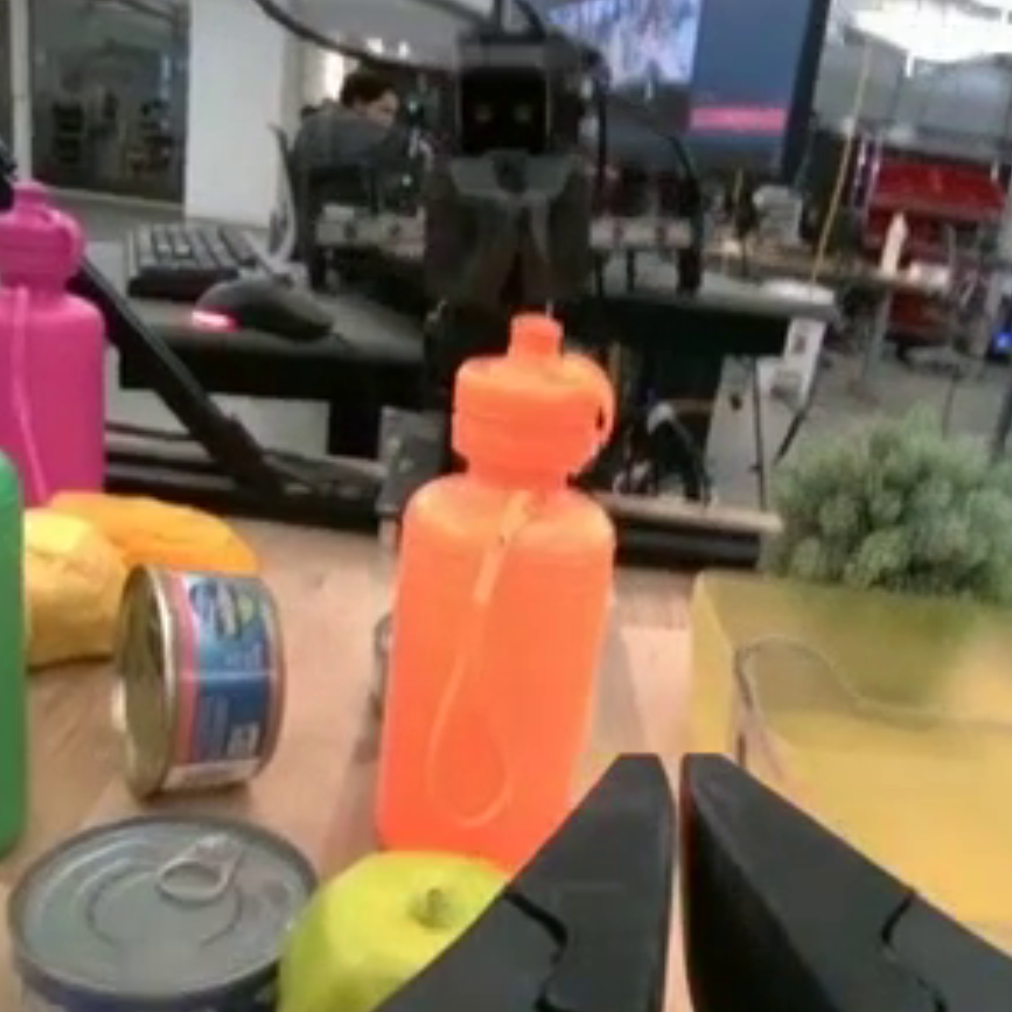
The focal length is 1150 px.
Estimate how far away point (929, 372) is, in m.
5.44
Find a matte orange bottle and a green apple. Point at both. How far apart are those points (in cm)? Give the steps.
Matte orange bottle: at (491, 618), depth ≈ 34.5 cm
Green apple: at (397, 933), depth ≈ 28.4 cm
Offset in the image plane ≈ 8.0 cm
Depth offset = 34.5 - 28.4 = 6.1 cm
Distance = sqrt(offset in the image plane^2 + depth offset^2) = sqrt(8.0^2 + 6.1^2) = 10.1 cm
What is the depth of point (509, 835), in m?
0.38
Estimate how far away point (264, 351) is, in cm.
100.7
